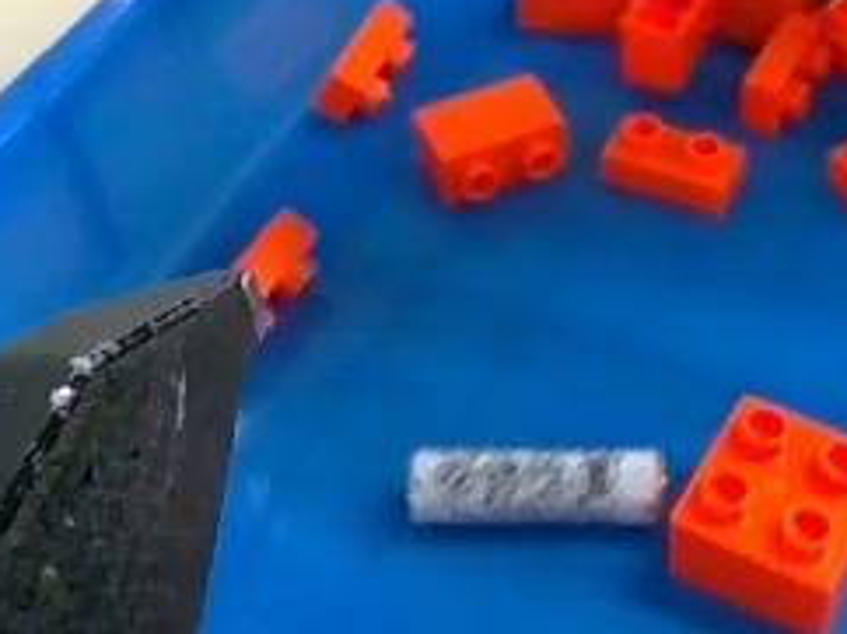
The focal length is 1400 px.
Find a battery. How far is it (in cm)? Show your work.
Pixel: (460, 485)
Edges: (411, 486), (666, 486)
Apparent span = 666 - 411 = 255 px
Actual span ~ 4.6 cm
Depth = focal length * actual span / apparent span = 1400 * 4.6 / 255 = 25.3 cm
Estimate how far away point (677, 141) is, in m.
0.318
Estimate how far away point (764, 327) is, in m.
0.288
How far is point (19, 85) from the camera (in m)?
0.261
